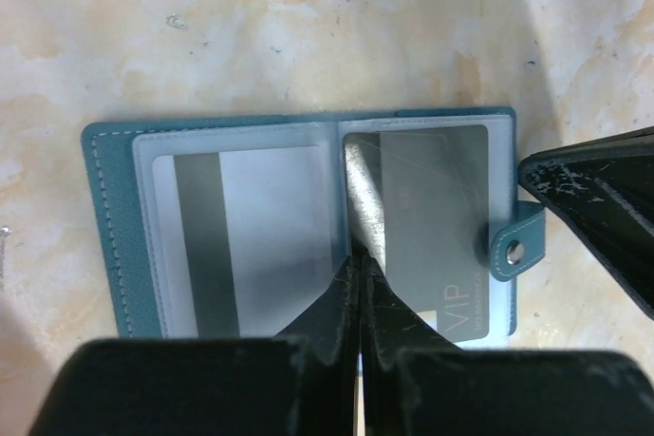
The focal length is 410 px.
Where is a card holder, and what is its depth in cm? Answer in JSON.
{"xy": [227, 219], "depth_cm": 13.5}
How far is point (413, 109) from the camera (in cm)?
15.9
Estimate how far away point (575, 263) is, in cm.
21.0
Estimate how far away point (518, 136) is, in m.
0.18
